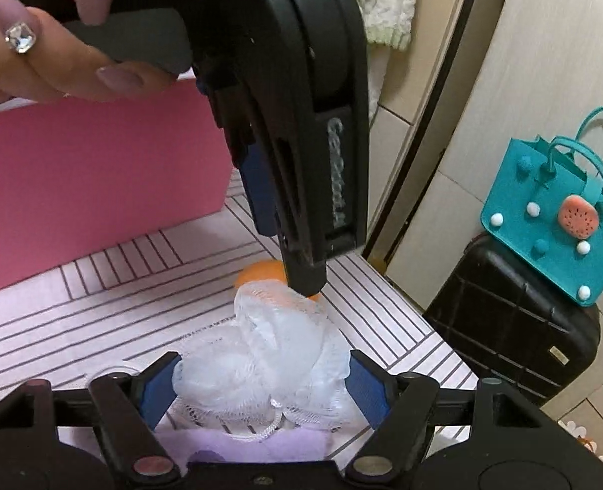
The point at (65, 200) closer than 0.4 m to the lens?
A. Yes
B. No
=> A. Yes
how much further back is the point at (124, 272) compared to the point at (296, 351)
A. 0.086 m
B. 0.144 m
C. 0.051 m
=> A. 0.086 m
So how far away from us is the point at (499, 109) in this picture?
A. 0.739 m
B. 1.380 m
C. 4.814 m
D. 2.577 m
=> A. 0.739 m
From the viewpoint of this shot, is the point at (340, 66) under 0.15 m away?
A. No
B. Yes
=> B. Yes
